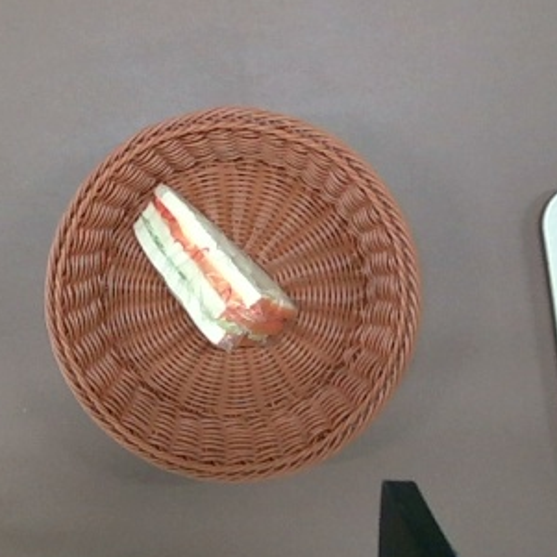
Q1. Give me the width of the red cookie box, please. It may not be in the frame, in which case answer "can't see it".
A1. can't see it

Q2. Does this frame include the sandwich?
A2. Yes.

